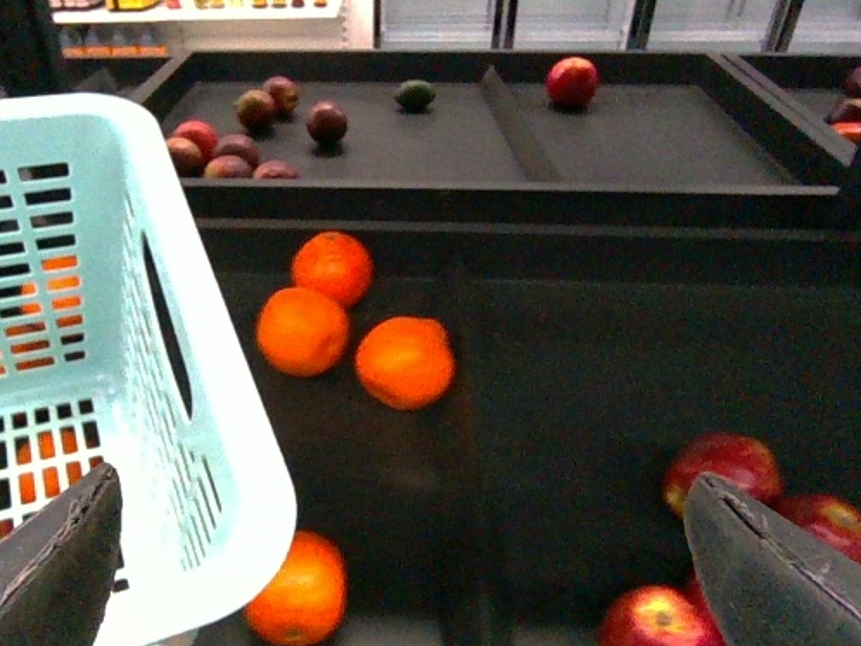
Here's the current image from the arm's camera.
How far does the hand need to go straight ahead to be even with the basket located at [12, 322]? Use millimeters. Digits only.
286
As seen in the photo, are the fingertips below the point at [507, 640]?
no
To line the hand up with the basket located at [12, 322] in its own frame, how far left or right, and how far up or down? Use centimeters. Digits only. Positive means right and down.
[-20.9, 12.7]
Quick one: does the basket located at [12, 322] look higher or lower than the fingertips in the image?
higher
